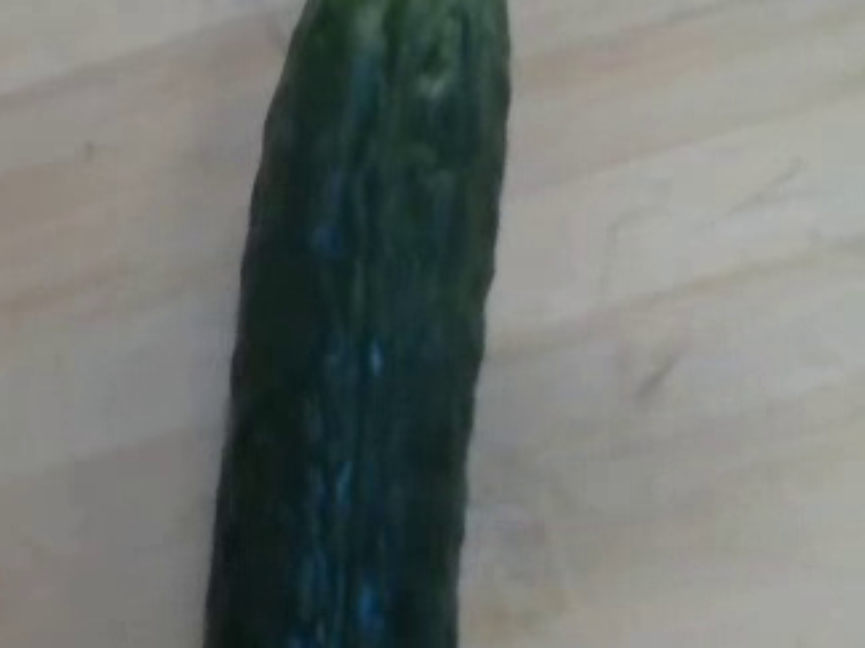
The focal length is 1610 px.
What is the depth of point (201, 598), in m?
0.278
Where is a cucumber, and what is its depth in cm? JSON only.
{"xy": [332, 606], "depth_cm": 23.5}
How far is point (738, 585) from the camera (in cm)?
26.4
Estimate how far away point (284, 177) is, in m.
0.250
